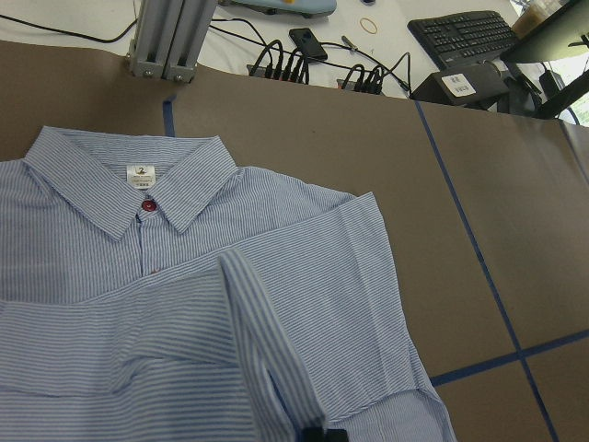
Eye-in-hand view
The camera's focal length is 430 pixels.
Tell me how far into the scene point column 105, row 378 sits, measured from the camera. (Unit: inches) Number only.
12.6
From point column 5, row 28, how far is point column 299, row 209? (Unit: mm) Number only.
443
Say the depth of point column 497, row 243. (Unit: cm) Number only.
61.6
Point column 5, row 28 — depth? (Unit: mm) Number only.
539
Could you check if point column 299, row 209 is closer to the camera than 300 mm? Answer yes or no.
no
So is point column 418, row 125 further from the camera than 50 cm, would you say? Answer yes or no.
yes
